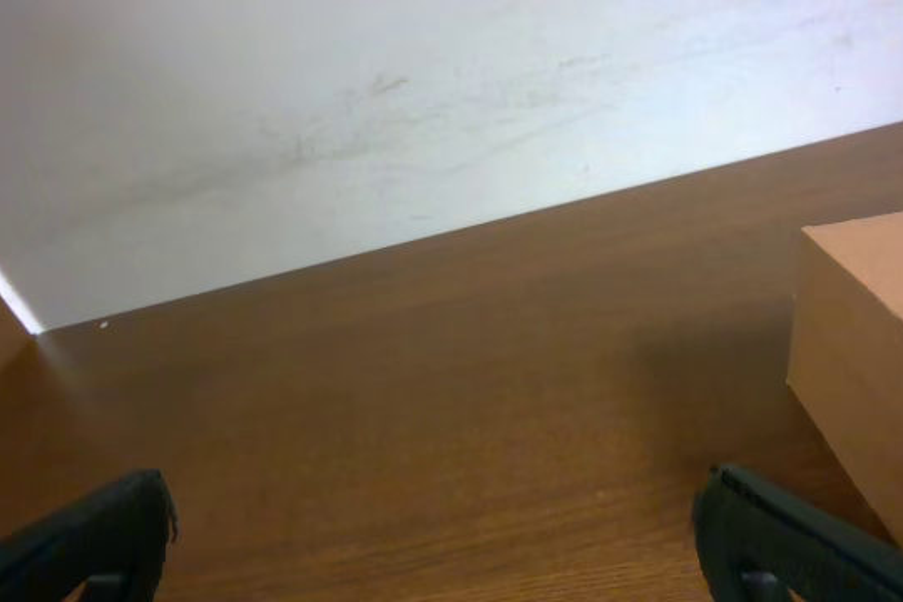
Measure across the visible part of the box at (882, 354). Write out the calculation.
Actual size: about 13.5 cm
Edges: (882, 216), (882, 519)
Apparent size = 519 - 216 = 303 px
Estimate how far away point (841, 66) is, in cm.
54.5
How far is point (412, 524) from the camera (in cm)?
29.8
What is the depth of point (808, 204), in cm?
47.8
